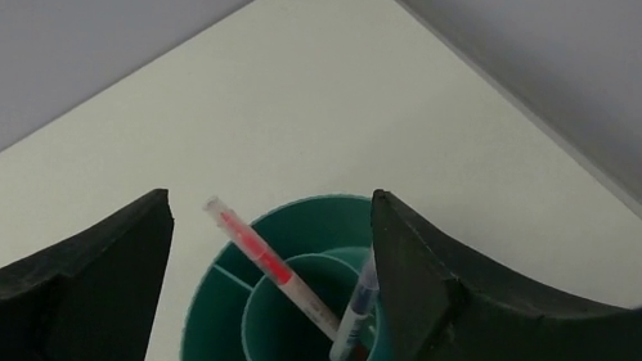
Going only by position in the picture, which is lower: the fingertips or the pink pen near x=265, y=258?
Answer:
The pink pen near x=265, y=258
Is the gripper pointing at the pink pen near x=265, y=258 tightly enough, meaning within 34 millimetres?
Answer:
No
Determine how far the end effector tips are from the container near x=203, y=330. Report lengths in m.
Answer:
~0.155 metres
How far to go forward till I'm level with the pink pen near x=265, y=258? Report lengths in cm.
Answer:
~2.3 centimetres
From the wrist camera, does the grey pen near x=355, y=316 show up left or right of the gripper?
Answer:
Right
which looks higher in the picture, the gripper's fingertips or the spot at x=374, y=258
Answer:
The gripper's fingertips
